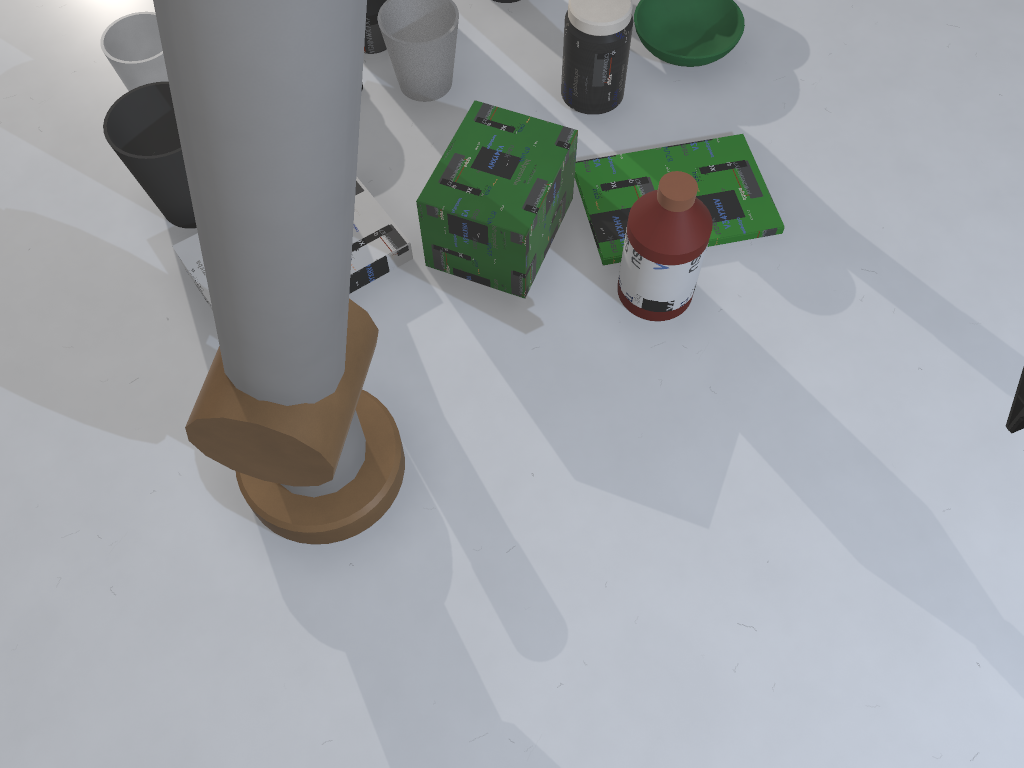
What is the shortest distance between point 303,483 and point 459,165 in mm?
314

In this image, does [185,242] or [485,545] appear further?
[185,242]

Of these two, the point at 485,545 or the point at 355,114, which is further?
the point at 485,545

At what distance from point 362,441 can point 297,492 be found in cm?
6.2

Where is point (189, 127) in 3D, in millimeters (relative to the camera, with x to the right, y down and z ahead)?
(-128, -101, 366)

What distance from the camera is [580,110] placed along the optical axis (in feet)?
3.06

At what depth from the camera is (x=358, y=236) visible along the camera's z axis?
2.756 ft

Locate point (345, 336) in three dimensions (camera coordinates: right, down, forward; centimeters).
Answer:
(-10.1, -2.9, 55.9)

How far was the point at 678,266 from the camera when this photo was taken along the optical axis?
2.465 ft

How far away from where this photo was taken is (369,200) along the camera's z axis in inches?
33.87

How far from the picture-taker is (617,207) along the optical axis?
873 millimetres

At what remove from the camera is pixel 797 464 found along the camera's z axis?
0.76 meters

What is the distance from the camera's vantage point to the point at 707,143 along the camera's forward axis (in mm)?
911

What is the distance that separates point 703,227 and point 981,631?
0.37 m

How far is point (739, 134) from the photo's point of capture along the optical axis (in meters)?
0.92
